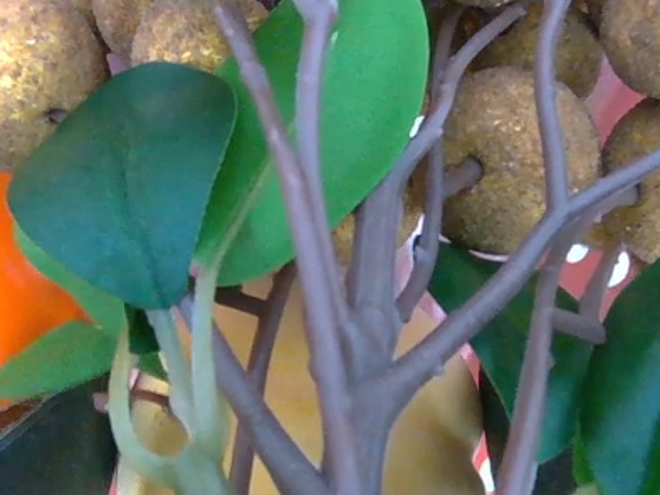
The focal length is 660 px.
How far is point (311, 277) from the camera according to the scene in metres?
0.068

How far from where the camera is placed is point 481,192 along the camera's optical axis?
10.3cm

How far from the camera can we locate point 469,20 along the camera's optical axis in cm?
10.9

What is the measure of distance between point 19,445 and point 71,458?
21mm

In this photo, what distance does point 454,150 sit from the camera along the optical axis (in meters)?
0.103

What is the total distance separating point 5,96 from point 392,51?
47mm

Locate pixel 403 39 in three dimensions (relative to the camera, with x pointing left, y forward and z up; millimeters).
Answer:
(-8, 77, 24)

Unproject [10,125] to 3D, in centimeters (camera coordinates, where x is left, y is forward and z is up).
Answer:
(4.1, 8.2, 1.6)

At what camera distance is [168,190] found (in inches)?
2.71

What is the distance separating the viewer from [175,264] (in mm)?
68

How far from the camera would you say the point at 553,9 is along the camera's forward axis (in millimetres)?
90

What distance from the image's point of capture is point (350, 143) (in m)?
0.076

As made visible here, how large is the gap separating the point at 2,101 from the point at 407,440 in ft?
0.240

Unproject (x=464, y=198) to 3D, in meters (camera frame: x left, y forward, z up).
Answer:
(-0.021, 0.104, 0.008)

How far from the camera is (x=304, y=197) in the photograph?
68 millimetres

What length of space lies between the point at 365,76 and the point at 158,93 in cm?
2.4
